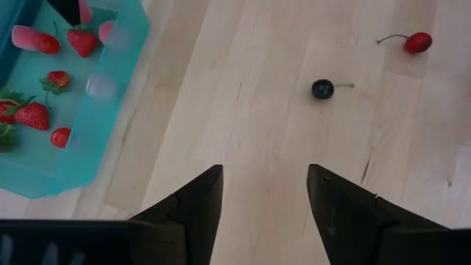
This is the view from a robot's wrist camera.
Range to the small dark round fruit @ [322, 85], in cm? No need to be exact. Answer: The camera sees the small dark round fruit @ [322, 85] at a depth of 27 centimetres.
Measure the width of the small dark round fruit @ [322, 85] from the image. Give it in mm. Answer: From the image, the width of the small dark round fruit @ [322, 85] is estimated at 24 millimetres.
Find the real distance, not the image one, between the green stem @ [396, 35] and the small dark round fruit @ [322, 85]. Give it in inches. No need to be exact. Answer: The distance separating the green stem @ [396, 35] and the small dark round fruit @ [322, 85] is roughly 5 inches.
